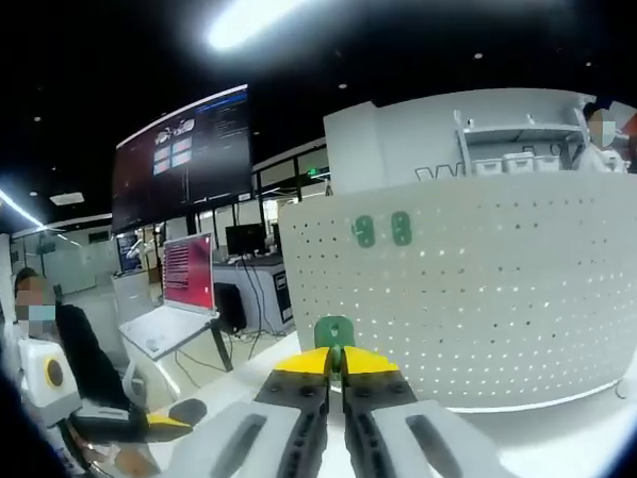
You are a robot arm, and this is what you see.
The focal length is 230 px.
distance from camera to pixel (298, 59)? Answer: 1.78 meters
How far off is pixel (399, 114) from whoever took this picture? Answer: 2.47 meters
Compare the depth of pixel (363, 310) and pixel (451, 136). Which is farther? Answer: pixel (451, 136)
Quick sanity check: pixel (399, 151) more than 2 meters out from the camera? Yes or no? Answer: yes
